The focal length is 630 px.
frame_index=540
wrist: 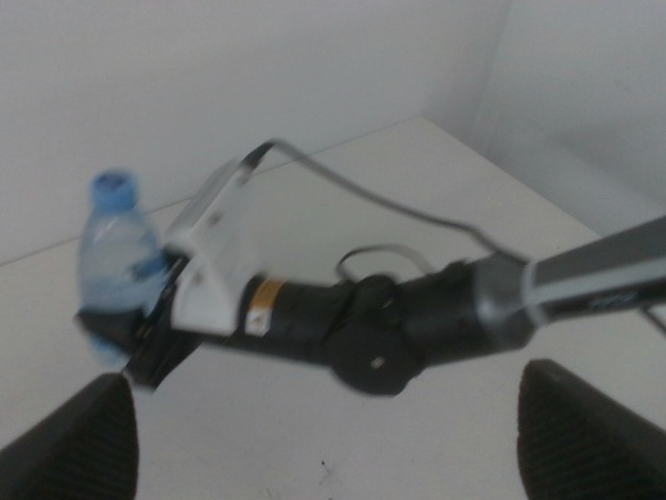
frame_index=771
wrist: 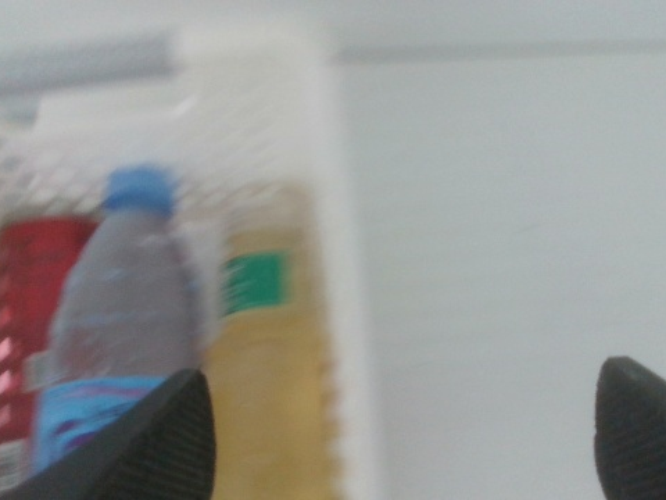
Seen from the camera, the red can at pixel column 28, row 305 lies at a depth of 31.4 centimetres.
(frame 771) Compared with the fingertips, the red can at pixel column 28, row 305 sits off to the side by 18.0 centimetres to the left.
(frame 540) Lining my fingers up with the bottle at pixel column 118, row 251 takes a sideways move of 13.1 centimetres to the left.
